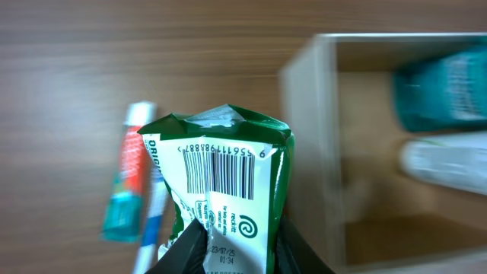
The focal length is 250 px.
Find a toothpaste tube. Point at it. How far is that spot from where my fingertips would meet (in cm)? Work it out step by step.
Where the fingertips would meet: pixel (241, 225), depth ≈ 9.5 cm
Toothpaste tube: pixel (124, 210), depth ≈ 24.9 cm
Forward = object depth − fingertip depth = 24.9 − 9.5 = 15.4 cm
Right of the fingertips ≈ -12.1 cm
Down from the fingertips ≈ 4.0 cm
Distance = √(forward² + right² + down²) = √(15.4² + (-12.1)² + 4.0²) = 20.0 cm
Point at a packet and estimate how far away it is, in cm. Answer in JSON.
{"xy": [221, 151], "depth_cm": 7.3}
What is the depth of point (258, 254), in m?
0.08
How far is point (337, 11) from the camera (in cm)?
29.7
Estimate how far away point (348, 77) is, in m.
0.30
